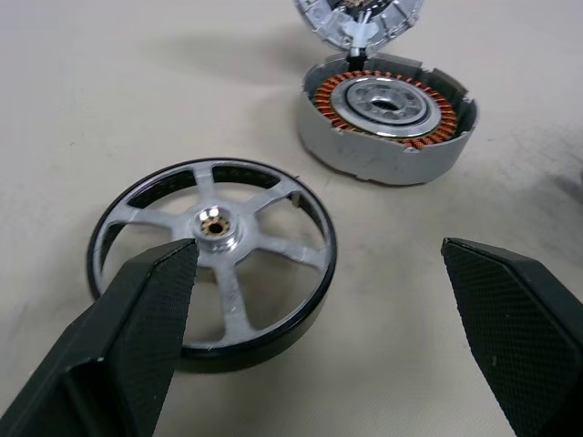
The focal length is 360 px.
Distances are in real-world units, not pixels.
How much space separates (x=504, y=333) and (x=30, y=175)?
0.626 feet

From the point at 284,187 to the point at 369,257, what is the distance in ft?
0.146

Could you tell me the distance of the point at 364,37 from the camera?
20.6 centimetres

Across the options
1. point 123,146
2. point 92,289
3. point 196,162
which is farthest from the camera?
point 123,146

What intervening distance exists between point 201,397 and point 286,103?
16.6 centimetres

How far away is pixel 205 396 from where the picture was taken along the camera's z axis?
110 millimetres

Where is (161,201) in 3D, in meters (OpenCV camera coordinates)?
(-0.055, -0.008, 0.155)

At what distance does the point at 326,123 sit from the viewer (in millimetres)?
168

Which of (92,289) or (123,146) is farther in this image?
(123,146)

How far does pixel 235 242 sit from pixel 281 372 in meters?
0.045

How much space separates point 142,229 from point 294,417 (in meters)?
0.093

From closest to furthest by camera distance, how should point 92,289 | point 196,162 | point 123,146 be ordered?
point 92,289 → point 196,162 → point 123,146

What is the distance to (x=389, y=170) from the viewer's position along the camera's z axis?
167mm

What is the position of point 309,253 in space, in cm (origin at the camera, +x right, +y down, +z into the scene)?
(0.6, 1.1, 12.1)

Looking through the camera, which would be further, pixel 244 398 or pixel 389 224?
pixel 389 224

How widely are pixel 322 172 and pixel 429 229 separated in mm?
57

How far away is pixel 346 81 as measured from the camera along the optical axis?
0.648 feet

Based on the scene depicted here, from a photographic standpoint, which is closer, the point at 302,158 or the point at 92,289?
the point at 92,289

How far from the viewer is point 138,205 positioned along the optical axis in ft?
0.443

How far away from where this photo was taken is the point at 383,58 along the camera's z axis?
8.29 inches

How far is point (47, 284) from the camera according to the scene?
13.0 cm

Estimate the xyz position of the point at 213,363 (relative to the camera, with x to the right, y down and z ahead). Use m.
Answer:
(-0.021, 0.040, 0.100)

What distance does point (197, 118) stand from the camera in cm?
19.8
